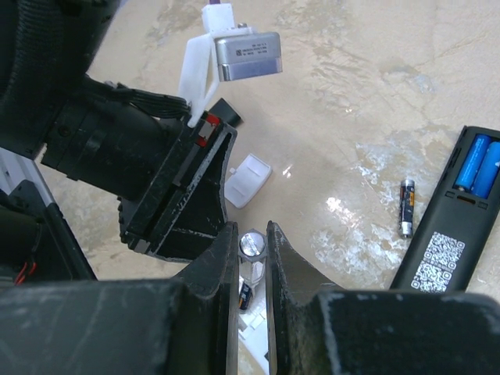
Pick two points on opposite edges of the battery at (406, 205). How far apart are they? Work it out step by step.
True size ≈ 4.4 cm
Edges: (405, 237), (407, 179)
Size in pixels = √((407 − 405)² + (237 − 179)²) = 58 px
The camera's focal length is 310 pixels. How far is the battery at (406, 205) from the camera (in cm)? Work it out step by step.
Depth = focal length × true size / size in pixels = 310 × 4.4 / 58 = 23.5 cm
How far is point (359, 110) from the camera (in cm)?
27.4
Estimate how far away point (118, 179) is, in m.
0.178
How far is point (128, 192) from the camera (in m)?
0.187
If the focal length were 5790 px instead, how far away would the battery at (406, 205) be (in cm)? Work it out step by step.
Depth = focal length × true size / size in pixels = 5790 × 4.4 / 58 = 439.2 cm
